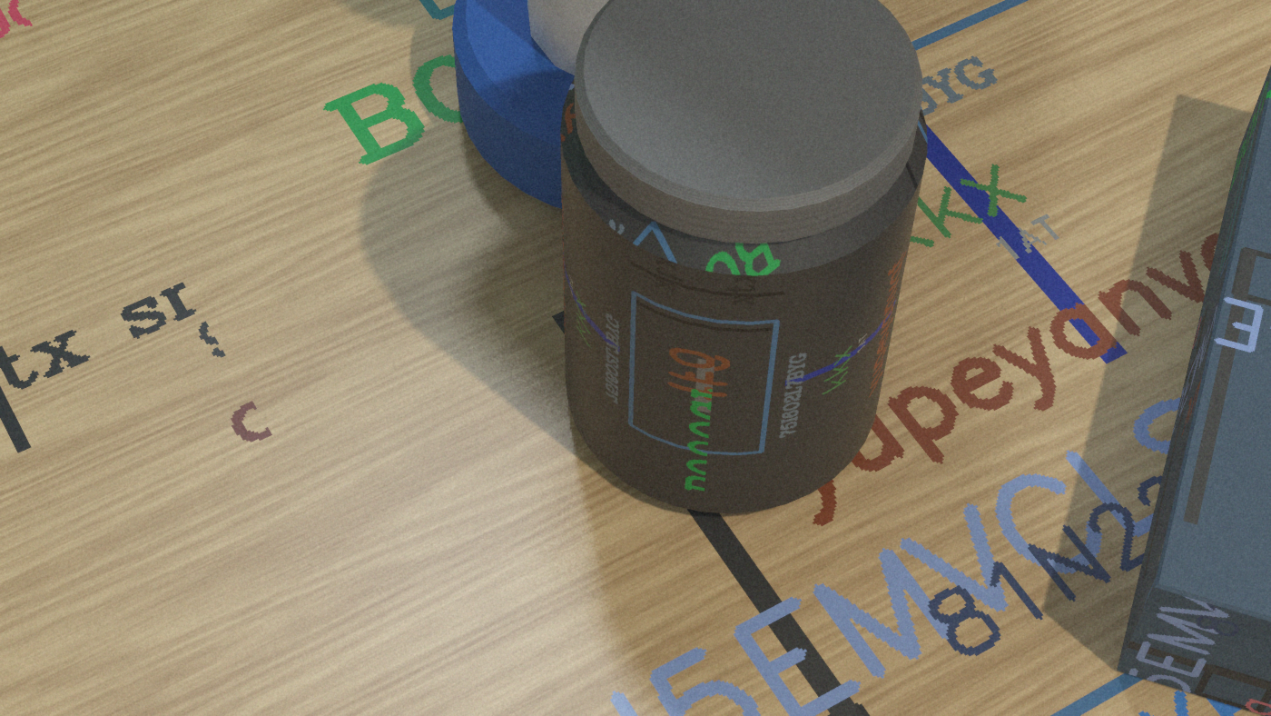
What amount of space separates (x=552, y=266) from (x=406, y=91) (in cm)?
8.0

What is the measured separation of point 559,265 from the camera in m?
0.598

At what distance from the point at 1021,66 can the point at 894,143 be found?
0.200m

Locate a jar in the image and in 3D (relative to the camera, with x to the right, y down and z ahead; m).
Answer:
(735, 240), at (0.022, -0.025, 0.458)

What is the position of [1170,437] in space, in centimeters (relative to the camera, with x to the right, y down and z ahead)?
(14.4, 2.1, 56.7)

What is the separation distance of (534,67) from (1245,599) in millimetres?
242

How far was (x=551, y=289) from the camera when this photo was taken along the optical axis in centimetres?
59.3

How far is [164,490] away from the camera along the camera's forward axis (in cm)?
55.3

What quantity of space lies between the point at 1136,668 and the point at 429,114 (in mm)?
261

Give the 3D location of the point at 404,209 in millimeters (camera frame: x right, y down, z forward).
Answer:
(-67, -43, 609)

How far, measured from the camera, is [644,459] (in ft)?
1.753

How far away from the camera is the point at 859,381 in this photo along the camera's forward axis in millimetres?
520

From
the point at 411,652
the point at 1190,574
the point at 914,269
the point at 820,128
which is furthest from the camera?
the point at 914,269

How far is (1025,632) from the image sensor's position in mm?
533

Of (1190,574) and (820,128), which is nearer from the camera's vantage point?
(820,128)

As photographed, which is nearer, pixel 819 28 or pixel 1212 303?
pixel 819 28

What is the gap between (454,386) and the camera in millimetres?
573

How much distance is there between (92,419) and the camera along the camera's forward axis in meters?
0.565
